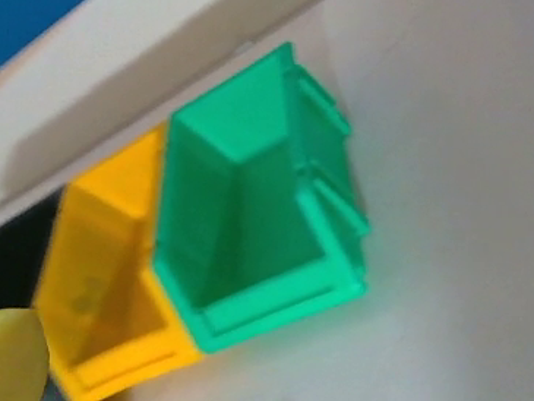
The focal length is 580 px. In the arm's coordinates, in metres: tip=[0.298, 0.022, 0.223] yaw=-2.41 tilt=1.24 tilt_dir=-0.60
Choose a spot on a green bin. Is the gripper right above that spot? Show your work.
Green bin: at (261, 208)
Going straight down, the gripper lands: below the picture
Gap right in the picture ≈ -0.202 m
Gap up in the picture ≈ 0.208 m
Picture right, in the arm's axes = (cos(yaw), sin(yaw)) = (cos(-2.41), sin(-2.41)) = (-0.744, -0.668)
Picture up, in the arm's axes = (-sin(yaw), cos(yaw)) = (0.668, -0.744)
Move = gap right · picture right + gap up · picture up = -0.202 · (-0.744, -0.668) + 0.208 · (0.668, -0.744) = (0.289, -0.020) m
New position = tip + move = (0.298, 0.022) + (0.289, -0.020) = (0.587, 0.002) m
Distance to move = √(0.289² + (-0.020)²) = 0.290 m
Lined up (within 0.02 m)? 0.290 ≥ 0.02, so no
